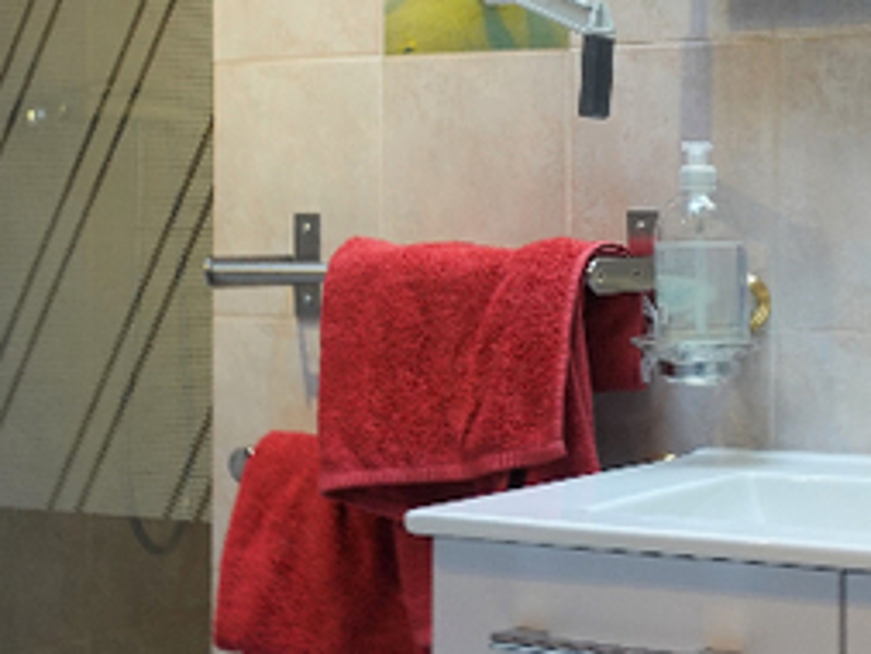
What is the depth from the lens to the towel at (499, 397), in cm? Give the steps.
Opposite edges: (318, 379), (644, 379)
Actual span across the view ~ 29.2 cm
Apparent span = 644 - 318 = 326 px
Focal length ~ 2060 px
Depth = focal length * actual span / apparent span = 2060 * 29.2 / 326 = 184.5 cm
